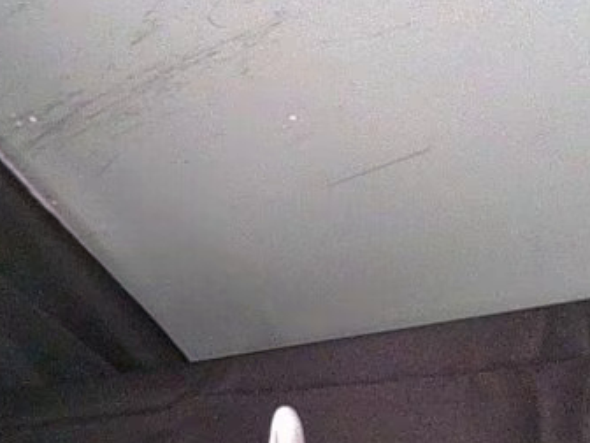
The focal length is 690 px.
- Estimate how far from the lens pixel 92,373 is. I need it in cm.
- ~101.0 centimeters
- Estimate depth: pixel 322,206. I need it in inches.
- ~31.9 inches
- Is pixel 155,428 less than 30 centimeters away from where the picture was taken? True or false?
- false
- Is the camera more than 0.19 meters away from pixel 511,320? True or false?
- true
